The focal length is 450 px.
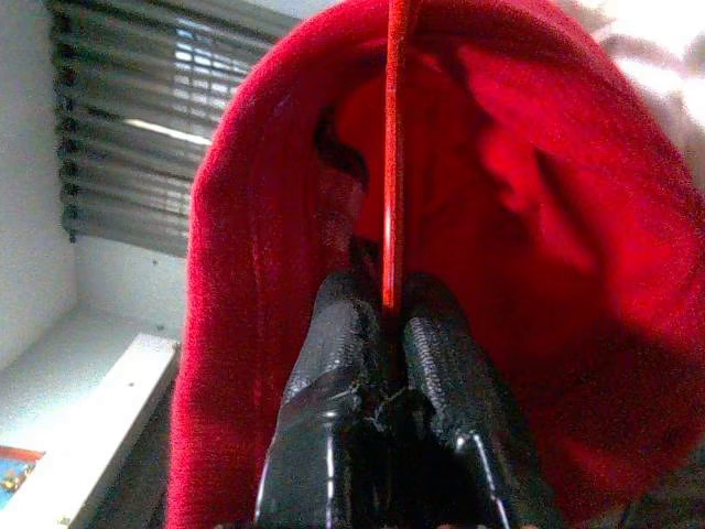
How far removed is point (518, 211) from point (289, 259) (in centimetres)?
7.8

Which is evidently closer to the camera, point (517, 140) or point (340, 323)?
point (340, 323)

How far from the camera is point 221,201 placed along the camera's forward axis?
0.359 ft

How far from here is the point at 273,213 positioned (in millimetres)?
118

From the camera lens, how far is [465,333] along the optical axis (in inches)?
2.80

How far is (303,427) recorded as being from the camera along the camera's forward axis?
0.057 metres

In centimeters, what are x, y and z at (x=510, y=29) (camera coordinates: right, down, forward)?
(3.4, -4.8, 9.4)

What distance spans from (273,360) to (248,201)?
0.042 meters

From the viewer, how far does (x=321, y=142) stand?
0.407 ft

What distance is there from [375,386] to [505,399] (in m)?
0.019

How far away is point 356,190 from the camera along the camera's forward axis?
0.126 meters

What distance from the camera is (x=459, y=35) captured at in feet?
0.328

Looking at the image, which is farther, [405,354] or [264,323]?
[264,323]

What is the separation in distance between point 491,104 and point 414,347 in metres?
0.076

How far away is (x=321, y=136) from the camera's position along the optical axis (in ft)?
0.407

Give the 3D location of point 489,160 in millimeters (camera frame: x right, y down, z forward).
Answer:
(45, -31, 143)
